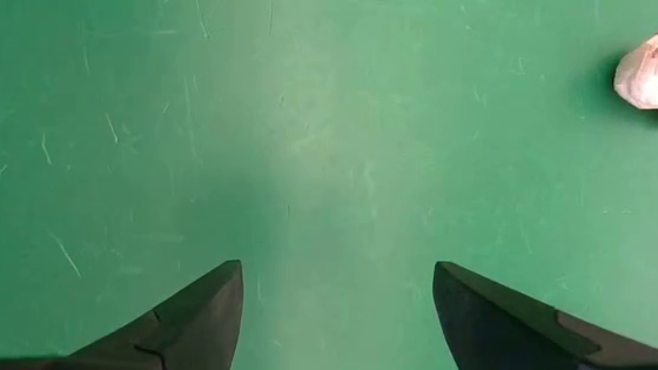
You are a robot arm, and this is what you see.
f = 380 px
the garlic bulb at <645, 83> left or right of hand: right
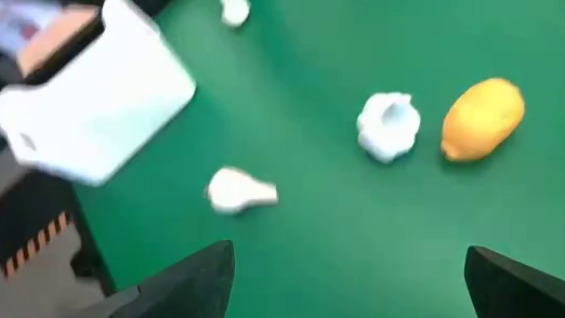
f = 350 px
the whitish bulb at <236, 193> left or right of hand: left
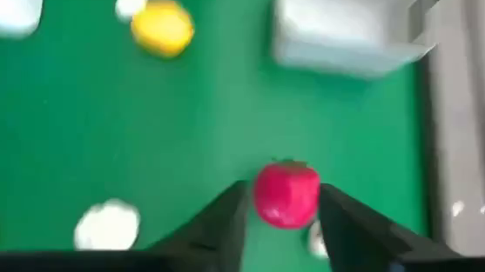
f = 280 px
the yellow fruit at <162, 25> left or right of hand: left
